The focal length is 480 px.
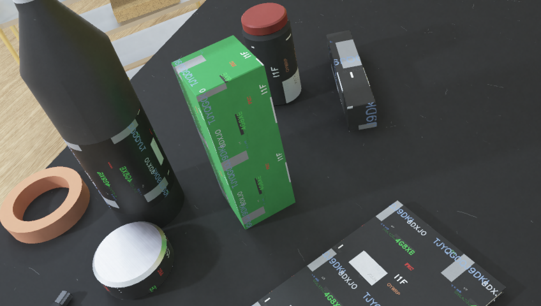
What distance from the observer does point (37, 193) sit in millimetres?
667

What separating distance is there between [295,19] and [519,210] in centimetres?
52.1

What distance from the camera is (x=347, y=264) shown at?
1.628 ft

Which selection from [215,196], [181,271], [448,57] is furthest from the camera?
[448,57]

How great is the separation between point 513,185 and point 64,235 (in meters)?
0.55

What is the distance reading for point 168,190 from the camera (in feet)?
1.88

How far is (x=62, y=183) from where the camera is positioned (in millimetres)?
665

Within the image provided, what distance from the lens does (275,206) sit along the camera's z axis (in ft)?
1.85

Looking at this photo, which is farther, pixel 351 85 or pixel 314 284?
pixel 351 85

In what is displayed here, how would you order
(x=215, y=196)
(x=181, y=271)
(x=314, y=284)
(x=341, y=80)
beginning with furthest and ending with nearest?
(x=341, y=80) → (x=215, y=196) → (x=181, y=271) → (x=314, y=284)

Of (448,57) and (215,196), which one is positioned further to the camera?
(448,57)

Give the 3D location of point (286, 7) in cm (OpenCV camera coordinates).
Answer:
(3.1, -27.7, 91.1)

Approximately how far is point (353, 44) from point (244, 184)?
0.31 m

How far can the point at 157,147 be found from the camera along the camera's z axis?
543 mm

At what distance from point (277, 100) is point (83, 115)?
311 mm

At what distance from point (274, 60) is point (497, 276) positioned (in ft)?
1.23

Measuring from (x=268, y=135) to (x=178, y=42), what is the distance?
47.5 cm

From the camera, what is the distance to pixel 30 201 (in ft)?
2.17

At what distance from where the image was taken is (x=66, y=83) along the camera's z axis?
0.43 meters

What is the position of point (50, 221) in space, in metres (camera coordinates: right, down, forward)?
(-0.275, 0.086, 0.598)

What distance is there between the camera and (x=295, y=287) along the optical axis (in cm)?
48.9

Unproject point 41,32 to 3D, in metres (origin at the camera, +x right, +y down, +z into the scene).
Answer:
(-0.197, -0.104, 0.412)

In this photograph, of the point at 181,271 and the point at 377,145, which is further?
the point at 377,145
